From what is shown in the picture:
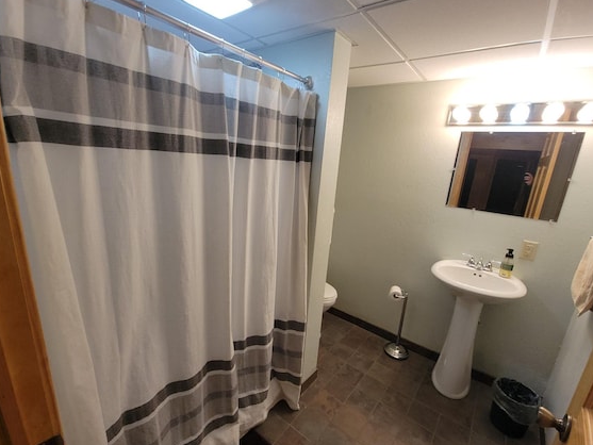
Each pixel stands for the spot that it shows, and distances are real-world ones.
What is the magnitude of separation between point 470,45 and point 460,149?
2.32 feet

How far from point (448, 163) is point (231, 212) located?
1.64 metres

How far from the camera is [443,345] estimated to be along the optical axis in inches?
76.6

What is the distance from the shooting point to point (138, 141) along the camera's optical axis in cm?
84

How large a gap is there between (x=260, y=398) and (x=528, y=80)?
247cm

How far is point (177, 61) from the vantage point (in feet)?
2.89

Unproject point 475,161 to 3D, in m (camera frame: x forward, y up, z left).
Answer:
(1.78, 0.42, -1.24)

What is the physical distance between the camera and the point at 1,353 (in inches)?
14.8

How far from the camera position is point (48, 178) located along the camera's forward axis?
67 centimetres

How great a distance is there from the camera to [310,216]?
1476 mm

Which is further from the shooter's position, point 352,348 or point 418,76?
point 352,348

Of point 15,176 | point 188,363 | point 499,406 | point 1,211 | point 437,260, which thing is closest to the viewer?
point 1,211

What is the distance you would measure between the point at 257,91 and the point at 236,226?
23.4 inches

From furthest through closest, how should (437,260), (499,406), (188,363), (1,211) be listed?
(437,260), (499,406), (188,363), (1,211)

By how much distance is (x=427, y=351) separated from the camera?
2113 mm

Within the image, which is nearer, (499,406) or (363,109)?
(499,406)

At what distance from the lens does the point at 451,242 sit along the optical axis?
6.30 feet

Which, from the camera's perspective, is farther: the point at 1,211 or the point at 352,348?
the point at 352,348

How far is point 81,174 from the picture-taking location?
74 cm

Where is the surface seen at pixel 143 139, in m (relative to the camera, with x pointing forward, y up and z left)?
(0.85, 0.27, 0.49)

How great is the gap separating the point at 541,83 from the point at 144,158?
218cm

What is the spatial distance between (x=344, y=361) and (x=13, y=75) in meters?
2.27

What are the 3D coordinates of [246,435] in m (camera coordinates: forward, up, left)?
(1.43, -1.20, 0.28)
